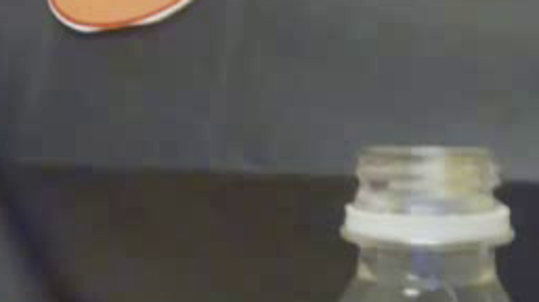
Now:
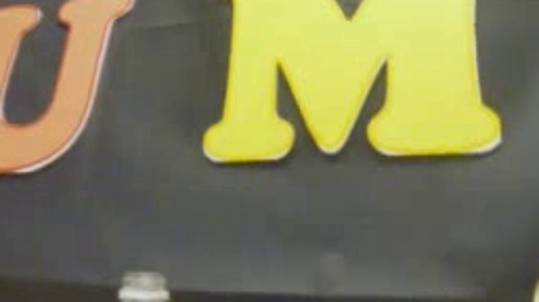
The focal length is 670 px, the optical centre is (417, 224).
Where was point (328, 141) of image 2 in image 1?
out of view
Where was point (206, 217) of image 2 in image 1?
[425, 65]
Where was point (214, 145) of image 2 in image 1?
out of view
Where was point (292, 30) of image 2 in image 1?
out of view
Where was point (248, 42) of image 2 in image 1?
out of view
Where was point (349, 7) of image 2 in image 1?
out of view
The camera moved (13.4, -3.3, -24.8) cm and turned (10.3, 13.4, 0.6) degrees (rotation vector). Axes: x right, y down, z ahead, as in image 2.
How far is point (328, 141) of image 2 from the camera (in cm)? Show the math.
Match in image 1: out of view, so can't triangulate
Estimated depth ≈ 73.0 cm
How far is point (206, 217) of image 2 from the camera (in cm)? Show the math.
Match in image 1: (425, 65)
Lens distortion: too large to triangulate
Estimated depth ≈ 73.1 cm
